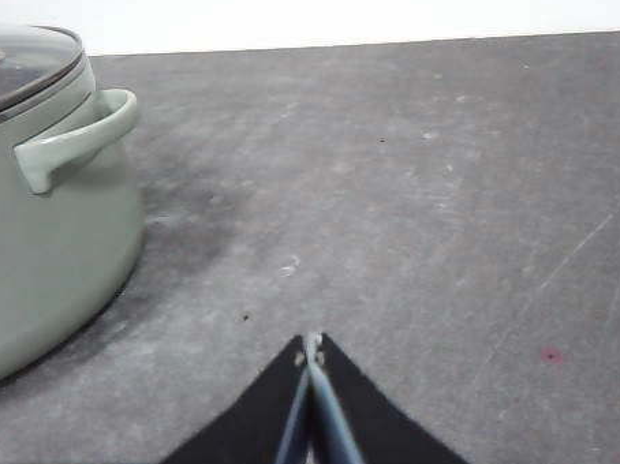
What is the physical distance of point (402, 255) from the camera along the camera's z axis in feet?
1.232

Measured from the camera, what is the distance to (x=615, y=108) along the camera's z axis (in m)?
0.510

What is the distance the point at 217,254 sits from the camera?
405 mm

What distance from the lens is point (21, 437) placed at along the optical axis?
29.2 cm

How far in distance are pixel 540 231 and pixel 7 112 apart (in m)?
0.298

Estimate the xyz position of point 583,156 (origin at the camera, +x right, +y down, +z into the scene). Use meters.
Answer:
(0.200, -0.055, 0.451)

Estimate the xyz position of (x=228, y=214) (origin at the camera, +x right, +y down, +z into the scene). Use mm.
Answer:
(-59, -12, 448)

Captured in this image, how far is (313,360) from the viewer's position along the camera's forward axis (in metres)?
0.113

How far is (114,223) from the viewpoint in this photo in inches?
13.35

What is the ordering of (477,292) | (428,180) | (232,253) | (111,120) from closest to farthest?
(111,120) → (477,292) → (232,253) → (428,180)

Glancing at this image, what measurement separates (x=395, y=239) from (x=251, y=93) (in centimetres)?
33.6

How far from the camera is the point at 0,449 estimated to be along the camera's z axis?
0.943ft

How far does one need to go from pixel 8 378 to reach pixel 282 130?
0.326m

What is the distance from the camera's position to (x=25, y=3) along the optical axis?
0.878 m

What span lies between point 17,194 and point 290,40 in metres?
0.576

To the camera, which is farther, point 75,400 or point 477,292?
point 477,292

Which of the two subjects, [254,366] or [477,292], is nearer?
[254,366]

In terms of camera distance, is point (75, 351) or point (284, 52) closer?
point (75, 351)

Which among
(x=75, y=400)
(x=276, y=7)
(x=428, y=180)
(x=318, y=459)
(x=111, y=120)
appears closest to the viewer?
(x=318, y=459)

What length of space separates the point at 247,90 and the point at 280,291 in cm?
37.0

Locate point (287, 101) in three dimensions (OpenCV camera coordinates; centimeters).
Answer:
(-2.3, -13.4, 63.1)

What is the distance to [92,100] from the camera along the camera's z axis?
324mm

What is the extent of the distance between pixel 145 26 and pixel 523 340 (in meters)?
0.719
